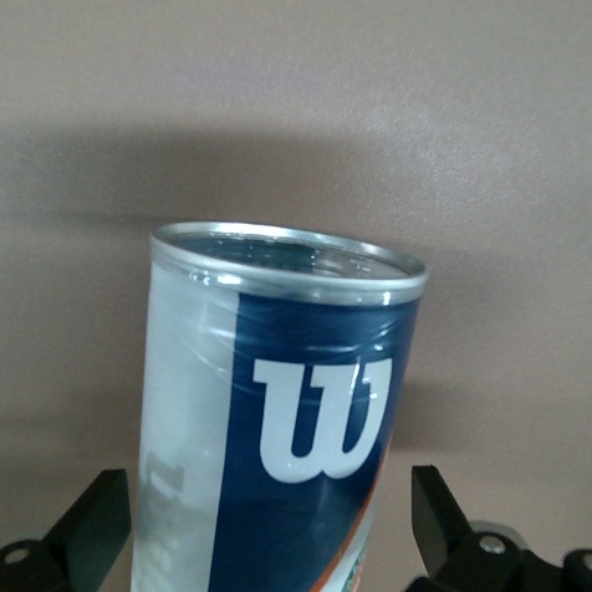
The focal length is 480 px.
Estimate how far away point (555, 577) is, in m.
0.100
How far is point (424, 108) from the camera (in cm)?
15.8
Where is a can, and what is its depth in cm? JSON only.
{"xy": [281, 326], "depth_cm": 10.0}
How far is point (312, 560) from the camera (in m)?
0.119
